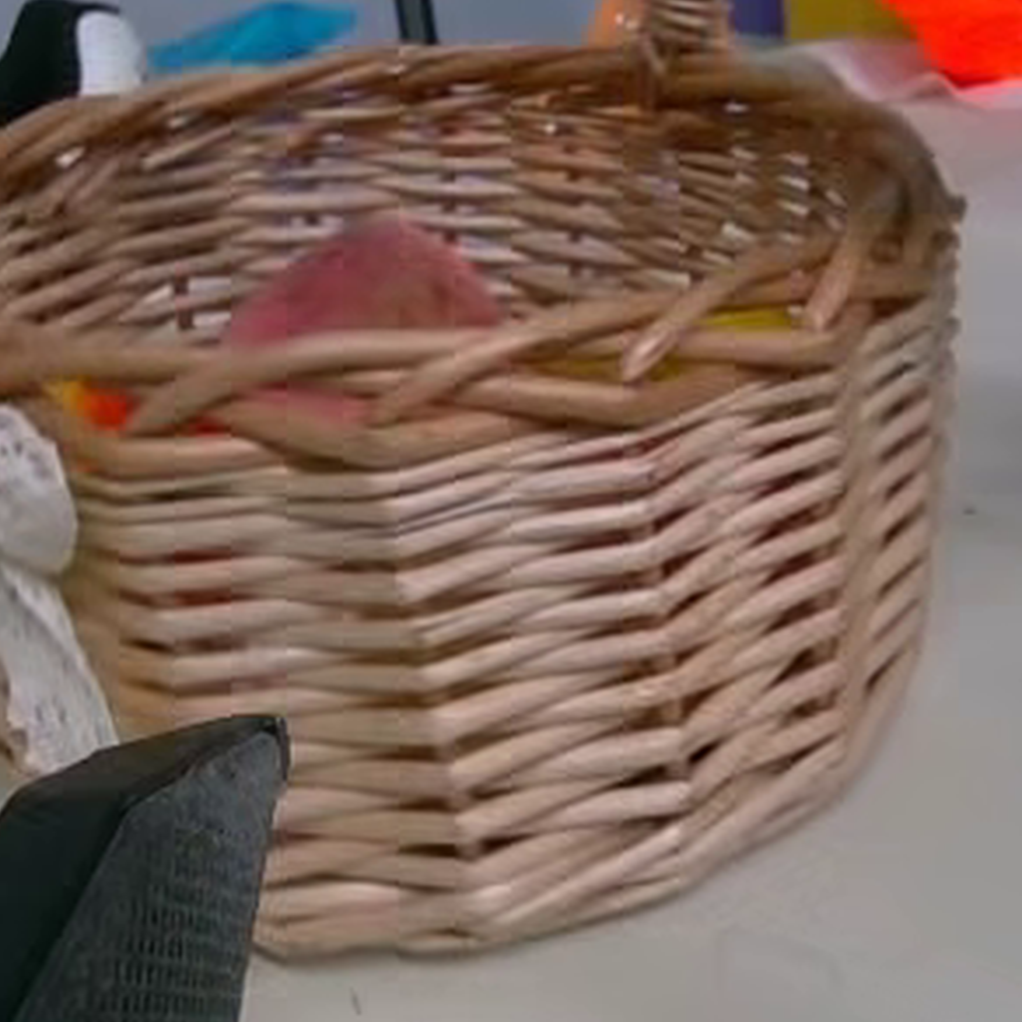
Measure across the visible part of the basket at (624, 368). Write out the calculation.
Real size ≈ 15.0 cm
Endpoints: (79, 627), (964, 207)
Size in pixels = √((964 - 79)² + (627 - 207)²) = 980 px
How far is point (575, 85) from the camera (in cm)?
30.5
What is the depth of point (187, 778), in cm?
8.4
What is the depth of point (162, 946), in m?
0.079
